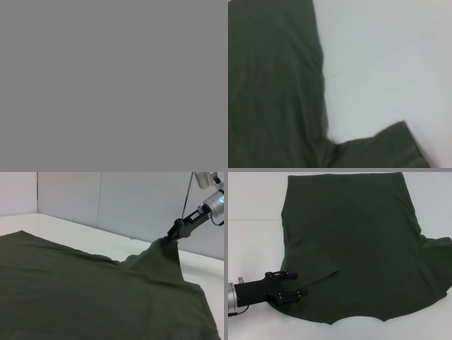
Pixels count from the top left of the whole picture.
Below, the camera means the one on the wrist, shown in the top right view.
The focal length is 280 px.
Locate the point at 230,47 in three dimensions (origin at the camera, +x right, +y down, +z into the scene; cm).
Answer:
(-20.2, -6.8, 51.2)

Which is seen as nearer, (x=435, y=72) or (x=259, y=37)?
(x=435, y=72)

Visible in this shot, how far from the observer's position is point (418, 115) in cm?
29.8

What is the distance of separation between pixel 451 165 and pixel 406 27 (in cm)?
18.0

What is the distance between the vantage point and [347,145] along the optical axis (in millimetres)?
313

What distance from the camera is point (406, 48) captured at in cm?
34.8

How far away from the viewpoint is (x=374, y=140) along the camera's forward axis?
11.95 inches

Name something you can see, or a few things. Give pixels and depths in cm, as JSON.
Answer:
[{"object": "sleeve", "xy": [382, 158], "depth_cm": 28.8}, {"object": "shirt", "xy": [248, 90], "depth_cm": 42.8}]

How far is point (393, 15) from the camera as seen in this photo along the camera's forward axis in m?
0.39

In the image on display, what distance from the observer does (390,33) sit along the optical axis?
0.37 meters

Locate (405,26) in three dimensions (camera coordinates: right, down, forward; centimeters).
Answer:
(8.4, -7.4, 36.7)

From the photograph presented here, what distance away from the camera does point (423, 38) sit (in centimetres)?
34.5

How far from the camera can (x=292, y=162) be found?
1.066 feet

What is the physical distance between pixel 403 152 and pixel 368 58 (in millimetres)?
133

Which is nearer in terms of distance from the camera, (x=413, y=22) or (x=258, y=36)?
(x=413, y=22)

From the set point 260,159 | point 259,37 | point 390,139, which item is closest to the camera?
point 390,139

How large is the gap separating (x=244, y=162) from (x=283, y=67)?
0.478 ft
